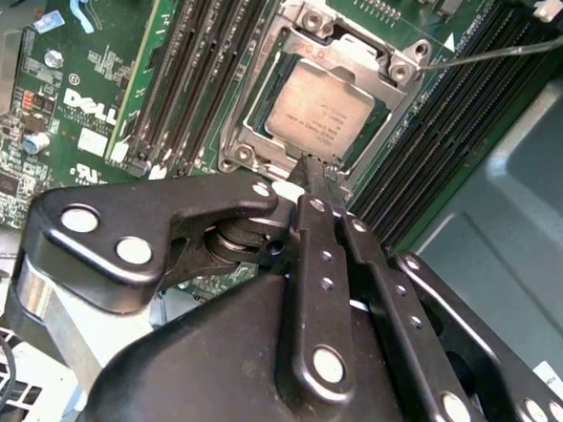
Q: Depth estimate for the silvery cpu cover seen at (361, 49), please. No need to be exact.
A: around 16 cm
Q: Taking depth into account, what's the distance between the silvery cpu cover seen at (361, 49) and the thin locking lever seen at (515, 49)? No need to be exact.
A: around 6 cm
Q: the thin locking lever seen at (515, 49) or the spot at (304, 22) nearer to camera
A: the thin locking lever seen at (515, 49)
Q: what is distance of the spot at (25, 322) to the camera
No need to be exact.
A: around 8 cm
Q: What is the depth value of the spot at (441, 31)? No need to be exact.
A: around 17 cm
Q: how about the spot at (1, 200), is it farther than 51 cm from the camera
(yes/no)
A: no
